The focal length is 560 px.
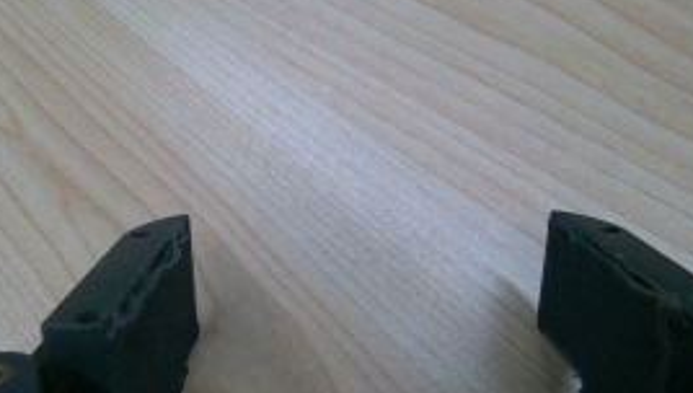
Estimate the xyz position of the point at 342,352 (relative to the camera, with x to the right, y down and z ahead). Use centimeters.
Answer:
(-0.1, 2.9, 10.3)

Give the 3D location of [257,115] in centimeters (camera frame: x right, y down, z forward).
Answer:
(-2.1, -1.9, 13.0)

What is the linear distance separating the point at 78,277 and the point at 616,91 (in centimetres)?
12.7

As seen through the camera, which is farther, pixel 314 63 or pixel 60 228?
pixel 314 63

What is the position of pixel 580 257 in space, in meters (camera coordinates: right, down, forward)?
(0.033, 0.009, 0.080)

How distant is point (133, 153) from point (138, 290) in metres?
0.063

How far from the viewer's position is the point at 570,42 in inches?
5.70

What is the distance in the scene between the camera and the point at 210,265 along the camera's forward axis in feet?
0.362

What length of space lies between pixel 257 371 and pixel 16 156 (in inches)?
2.87

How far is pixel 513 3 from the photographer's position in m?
0.151

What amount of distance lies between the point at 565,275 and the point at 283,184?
0.198 feet

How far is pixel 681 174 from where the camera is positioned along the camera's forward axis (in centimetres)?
12.6

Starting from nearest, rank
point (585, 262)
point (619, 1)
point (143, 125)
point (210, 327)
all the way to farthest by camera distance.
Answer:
point (585, 262)
point (210, 327)
point (143, 125)
point (619, 1)

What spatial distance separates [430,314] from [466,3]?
0.087 m

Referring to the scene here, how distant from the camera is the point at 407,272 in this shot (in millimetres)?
111

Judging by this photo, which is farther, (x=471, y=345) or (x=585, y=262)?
(x=471, y=345)

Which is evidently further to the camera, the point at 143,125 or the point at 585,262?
the point at 143,125

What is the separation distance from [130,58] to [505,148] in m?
0.092

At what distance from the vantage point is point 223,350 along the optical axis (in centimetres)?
10.2

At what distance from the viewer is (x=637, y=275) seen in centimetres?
7.1

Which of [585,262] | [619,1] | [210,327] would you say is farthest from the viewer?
[619,1]

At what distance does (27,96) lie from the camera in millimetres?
130

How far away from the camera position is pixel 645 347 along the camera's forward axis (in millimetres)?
67
